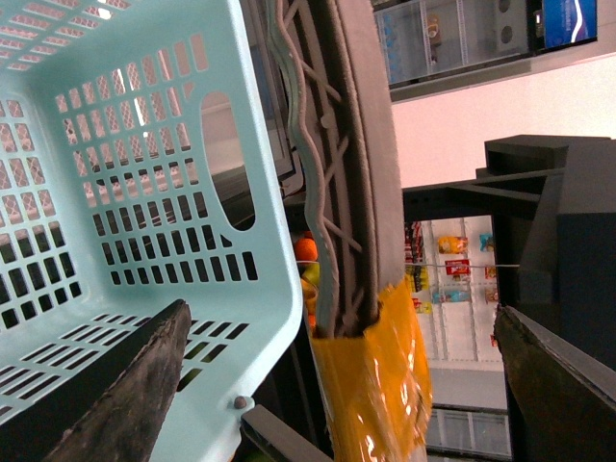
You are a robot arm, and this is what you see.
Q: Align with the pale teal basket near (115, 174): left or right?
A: left
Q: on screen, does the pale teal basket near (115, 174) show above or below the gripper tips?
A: above
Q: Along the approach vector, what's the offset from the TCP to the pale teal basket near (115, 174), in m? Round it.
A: 0.23
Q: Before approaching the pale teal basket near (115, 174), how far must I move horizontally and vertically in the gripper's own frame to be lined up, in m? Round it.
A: left 0.17 / down 0.05
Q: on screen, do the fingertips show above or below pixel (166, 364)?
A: above
